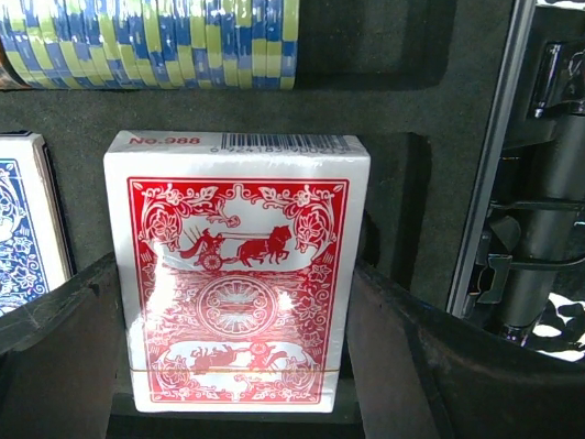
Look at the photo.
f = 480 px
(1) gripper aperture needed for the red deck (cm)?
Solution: 6
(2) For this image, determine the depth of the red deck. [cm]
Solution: 12
